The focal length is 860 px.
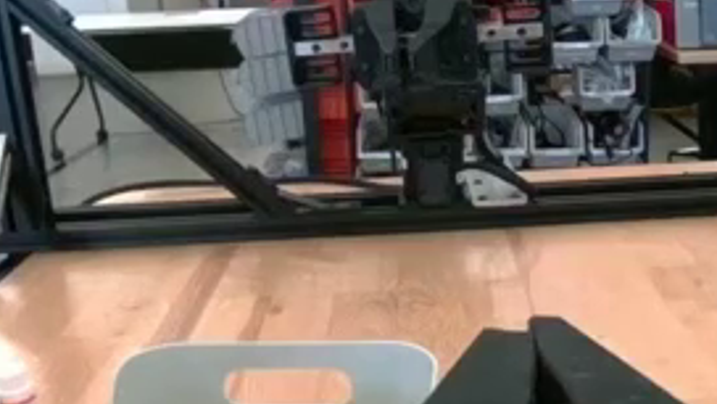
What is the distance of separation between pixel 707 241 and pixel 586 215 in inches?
4.38

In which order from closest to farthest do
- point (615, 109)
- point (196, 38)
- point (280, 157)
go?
point (615, 109) → point (280, 157) → point (196, 38)

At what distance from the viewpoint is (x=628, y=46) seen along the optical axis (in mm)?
2124

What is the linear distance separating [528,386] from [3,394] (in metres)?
0.446

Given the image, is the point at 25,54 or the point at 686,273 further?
the point at 25,54

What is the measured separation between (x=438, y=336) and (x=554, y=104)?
1850mm

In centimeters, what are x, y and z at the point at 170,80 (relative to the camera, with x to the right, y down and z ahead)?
(-100.0, -65.3, 476.8)

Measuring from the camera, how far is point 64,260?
0.759m

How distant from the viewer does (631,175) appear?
2.779ft

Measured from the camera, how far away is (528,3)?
2.237m

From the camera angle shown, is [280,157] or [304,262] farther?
[280,157]

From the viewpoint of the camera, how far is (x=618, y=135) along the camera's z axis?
226.1 centimetres

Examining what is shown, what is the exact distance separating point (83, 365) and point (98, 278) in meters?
0.158

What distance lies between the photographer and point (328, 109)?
2.697 m

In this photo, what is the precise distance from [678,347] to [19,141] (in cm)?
55.8

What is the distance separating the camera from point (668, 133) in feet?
9.052

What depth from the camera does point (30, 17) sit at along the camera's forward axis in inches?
28.47

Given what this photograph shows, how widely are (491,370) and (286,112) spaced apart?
2.744 m

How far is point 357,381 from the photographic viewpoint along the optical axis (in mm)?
383

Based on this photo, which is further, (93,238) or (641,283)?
(93,238)

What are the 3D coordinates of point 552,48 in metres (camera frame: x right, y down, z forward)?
(0.510, -0.399, 2.215)

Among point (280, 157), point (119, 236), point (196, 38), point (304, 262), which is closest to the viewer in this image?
point (304, 262)

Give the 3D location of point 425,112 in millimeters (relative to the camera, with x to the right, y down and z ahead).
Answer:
(59, -76, 736)
